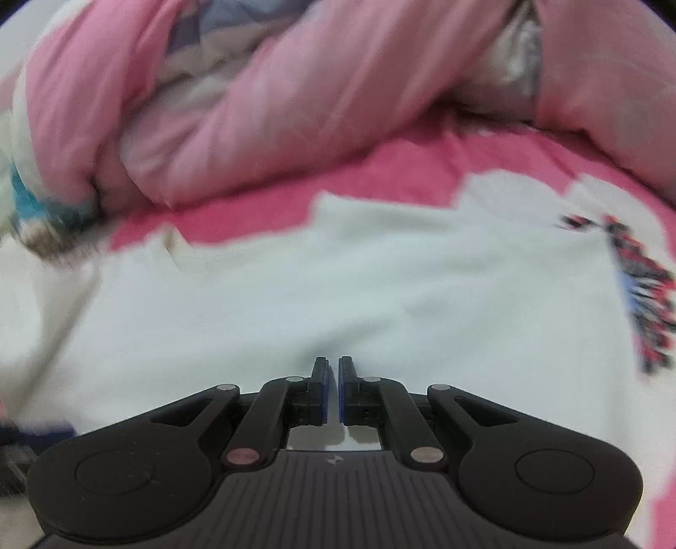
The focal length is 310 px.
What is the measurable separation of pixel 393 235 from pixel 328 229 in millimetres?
43

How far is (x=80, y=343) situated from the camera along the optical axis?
8.47 inches

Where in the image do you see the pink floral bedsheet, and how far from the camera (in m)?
[380, 178], 0.238 m

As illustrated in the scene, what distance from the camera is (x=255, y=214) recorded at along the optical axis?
246 mm

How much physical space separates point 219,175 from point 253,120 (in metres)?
0.067

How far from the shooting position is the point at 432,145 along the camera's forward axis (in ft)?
0.825

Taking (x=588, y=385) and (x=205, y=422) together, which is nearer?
(x=205, y=422)

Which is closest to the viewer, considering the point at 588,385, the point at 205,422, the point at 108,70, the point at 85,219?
the point at 205,422

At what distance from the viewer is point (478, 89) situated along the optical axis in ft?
0.777

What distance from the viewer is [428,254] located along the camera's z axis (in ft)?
0.547

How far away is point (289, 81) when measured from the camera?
202 mm

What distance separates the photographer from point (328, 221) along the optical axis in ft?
0.662

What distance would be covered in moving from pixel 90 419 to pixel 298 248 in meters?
0.194

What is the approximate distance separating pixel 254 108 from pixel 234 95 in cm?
3.4

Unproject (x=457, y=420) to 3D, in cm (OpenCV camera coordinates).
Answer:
(2.9, 3.2, 6.6)

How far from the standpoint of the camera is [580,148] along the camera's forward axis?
0.214 metres

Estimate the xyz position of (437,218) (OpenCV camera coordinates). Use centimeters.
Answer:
(6.0, -4.0, 17.7)

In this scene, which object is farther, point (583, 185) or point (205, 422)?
point (583, 185)
